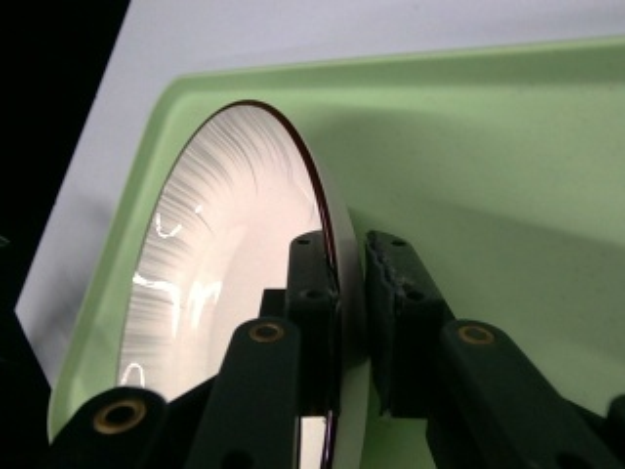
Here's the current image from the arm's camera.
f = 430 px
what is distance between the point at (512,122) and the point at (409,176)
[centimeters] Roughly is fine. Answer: About 4 centimeters
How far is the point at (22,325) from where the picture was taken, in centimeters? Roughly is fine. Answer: About 44 centimeters
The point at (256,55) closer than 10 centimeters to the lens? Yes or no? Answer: No
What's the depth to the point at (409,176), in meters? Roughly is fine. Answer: About 0.15 meters
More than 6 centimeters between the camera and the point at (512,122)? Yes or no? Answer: Yes
